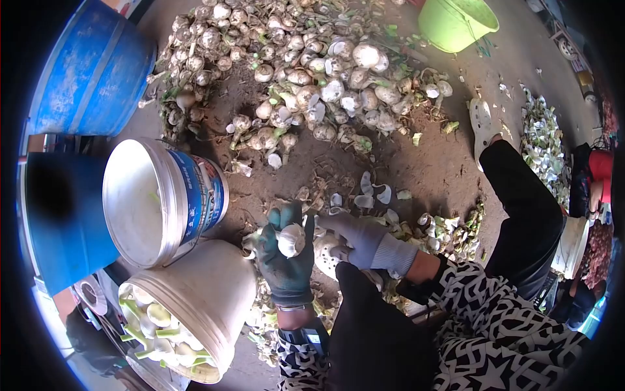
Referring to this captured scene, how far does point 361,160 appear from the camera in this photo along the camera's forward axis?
559mm

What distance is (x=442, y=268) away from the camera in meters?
0.266

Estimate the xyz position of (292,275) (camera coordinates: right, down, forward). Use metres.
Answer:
(-0.048, 0.137, 0.311)

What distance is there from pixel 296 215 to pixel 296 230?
0.122 feet

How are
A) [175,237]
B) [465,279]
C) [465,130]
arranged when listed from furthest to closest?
[465,130], [175,237], [465,279]

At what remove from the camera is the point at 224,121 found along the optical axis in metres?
0.559

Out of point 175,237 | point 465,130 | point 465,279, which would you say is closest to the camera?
point 465,279

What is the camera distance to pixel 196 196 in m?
0.387

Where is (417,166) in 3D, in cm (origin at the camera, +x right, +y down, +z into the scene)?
(29.8, -8.1, 57.3)

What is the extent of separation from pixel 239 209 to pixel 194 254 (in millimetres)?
206

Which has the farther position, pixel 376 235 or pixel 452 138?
pixel 452 138

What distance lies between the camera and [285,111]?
0.466m

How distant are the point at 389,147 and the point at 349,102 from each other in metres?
0.187

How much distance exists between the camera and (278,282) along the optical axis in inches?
11.75

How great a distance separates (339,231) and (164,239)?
1.051 feet

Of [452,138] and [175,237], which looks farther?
[452,138]

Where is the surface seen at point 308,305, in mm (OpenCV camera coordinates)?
(-23, 197, 309)

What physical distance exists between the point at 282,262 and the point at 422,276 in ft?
0.756

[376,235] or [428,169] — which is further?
[428,169]

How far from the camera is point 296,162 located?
0.572 m

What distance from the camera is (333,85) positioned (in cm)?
42.1

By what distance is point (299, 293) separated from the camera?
1.005ft

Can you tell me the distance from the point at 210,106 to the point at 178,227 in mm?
442
